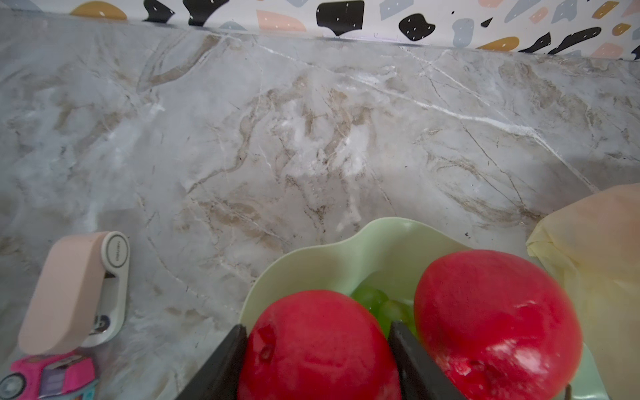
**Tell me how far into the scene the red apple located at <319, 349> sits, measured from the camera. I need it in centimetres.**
That's 6.6 centimetres.

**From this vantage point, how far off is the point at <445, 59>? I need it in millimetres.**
About 274 millimetres from the camera.

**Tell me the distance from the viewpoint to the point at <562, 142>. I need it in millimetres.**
It's roughly 260 millimetres from the lens.

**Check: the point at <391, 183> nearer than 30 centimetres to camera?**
Yep.

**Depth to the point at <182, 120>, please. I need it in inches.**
It's 7.9 inches away.

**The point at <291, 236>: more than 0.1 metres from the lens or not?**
Yep.

